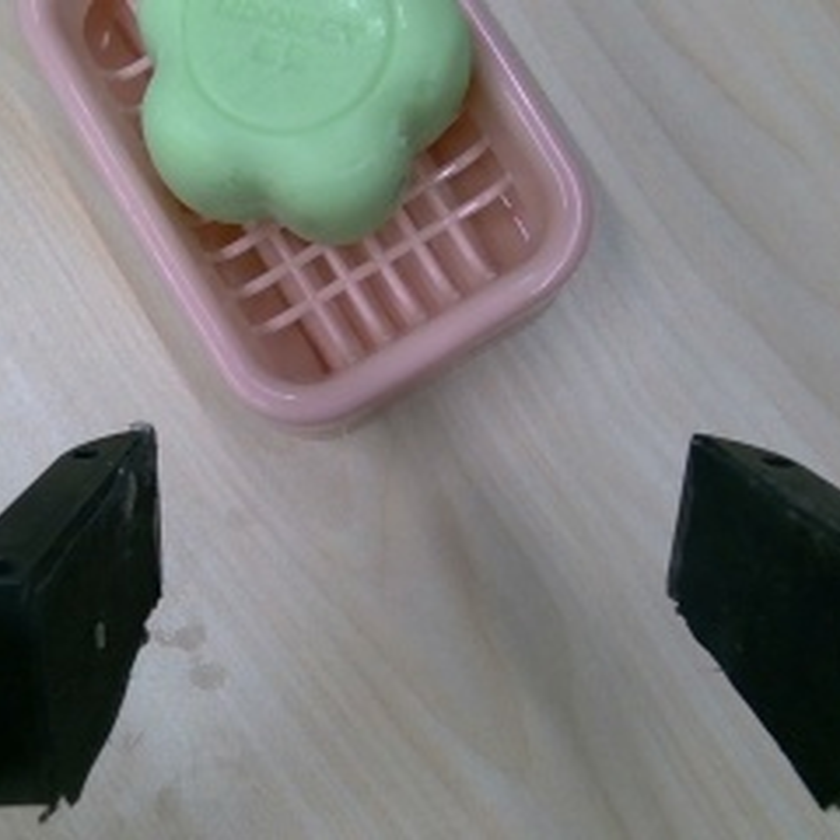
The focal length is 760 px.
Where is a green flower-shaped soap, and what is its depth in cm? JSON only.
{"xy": [302, 103], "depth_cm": 13.5}
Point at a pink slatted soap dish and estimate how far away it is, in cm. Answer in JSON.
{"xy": [425, 334], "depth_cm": 15.3}
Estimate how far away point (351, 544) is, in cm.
18.4
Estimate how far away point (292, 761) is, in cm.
18.4
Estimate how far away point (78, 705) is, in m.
0.073
